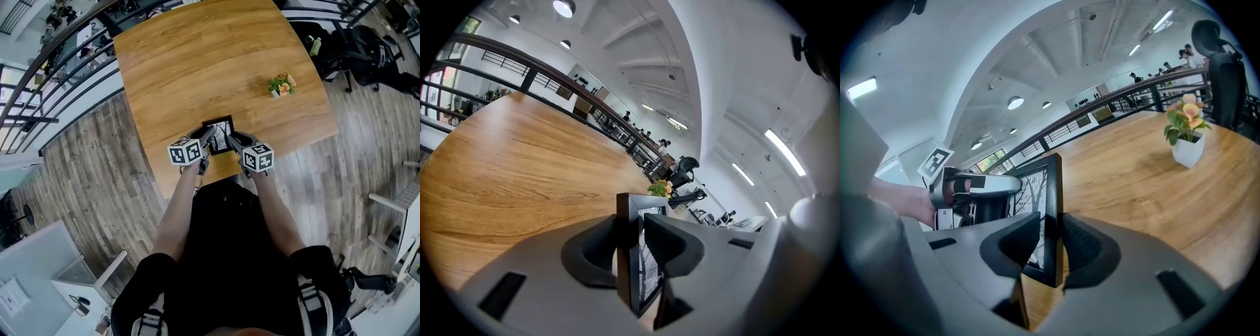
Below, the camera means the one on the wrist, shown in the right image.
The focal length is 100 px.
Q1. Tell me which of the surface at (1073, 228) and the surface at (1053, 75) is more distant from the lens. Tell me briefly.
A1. The more distant is the surface at (1053, 75).

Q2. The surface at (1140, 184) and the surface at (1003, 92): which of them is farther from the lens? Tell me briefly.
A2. My answer is the surface at (1003, 92).

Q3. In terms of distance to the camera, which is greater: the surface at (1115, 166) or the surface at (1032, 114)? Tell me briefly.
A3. I'd go with the surface at (1032, 114).

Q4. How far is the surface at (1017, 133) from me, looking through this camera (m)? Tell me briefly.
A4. Somewhere near 6.3 m.

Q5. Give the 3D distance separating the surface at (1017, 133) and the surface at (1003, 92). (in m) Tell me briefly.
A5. Just about 3.2 m.

